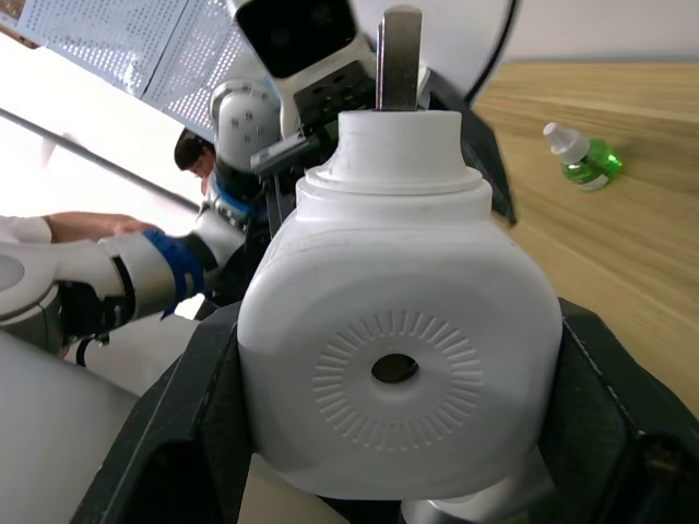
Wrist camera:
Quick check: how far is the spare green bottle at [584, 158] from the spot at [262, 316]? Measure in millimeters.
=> 395 millimeters
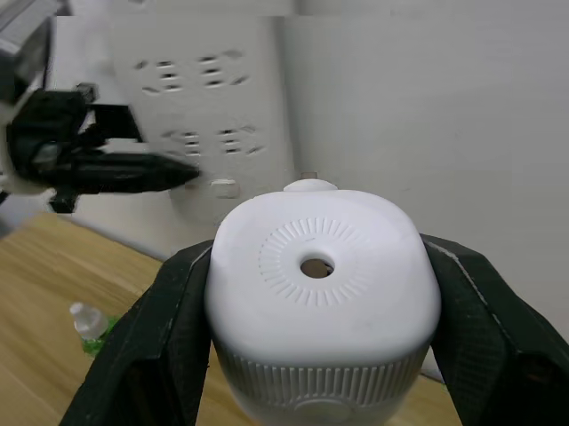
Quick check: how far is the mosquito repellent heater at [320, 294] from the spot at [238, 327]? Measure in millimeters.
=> 19 millimeters
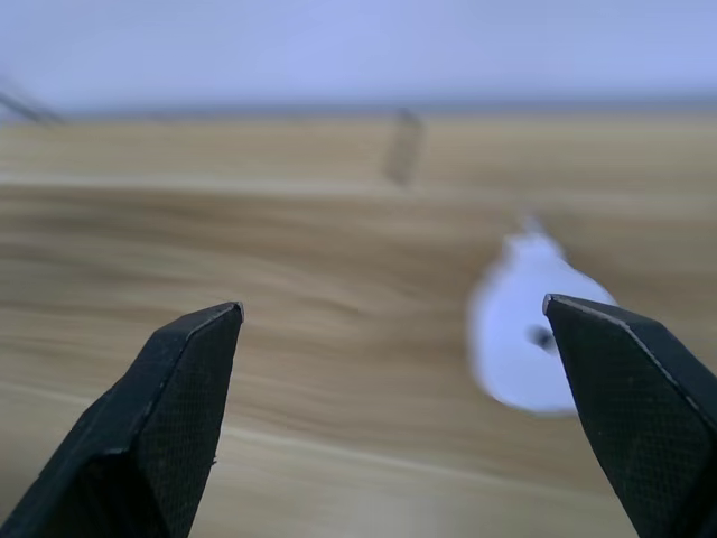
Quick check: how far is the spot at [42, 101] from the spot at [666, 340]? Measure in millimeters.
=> 488 millimeters
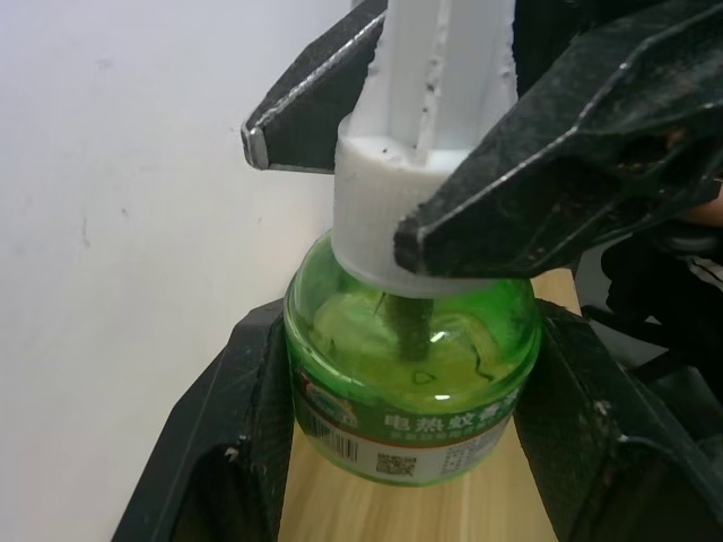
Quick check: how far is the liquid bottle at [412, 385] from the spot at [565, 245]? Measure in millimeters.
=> 30 millimeters
